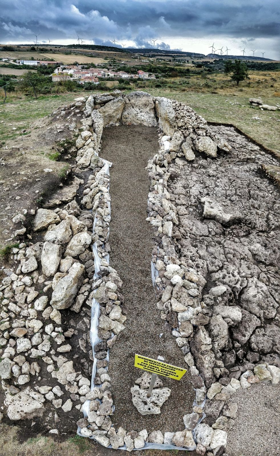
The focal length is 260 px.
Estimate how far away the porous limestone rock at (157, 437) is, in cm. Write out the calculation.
Edge pixels: (148, 437), (164, 437)
Actual size ≈ 30.5 cm
Apparent size = 164 - 148 = 16 px
Depth = focal length × actual size / apparent size = 260 × 30.5 / 16 = 495.6 cm
